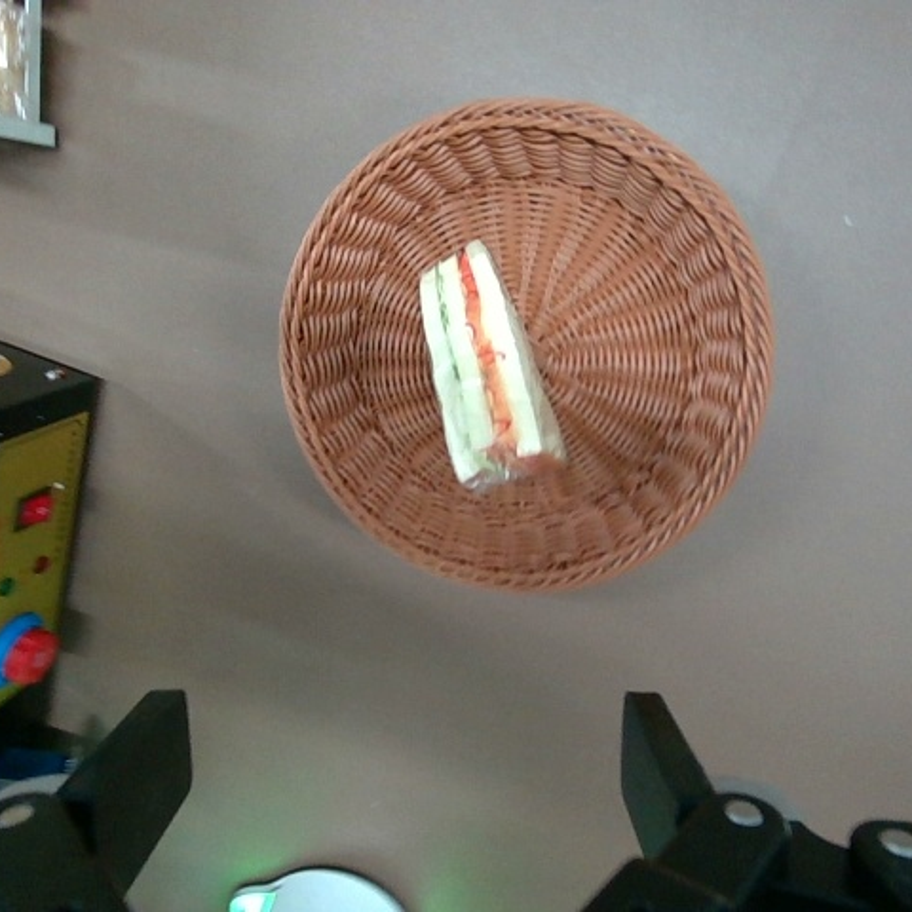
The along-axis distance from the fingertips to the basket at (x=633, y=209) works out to 305 mm.
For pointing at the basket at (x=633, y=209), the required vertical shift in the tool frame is up.
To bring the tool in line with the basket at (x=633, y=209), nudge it right.
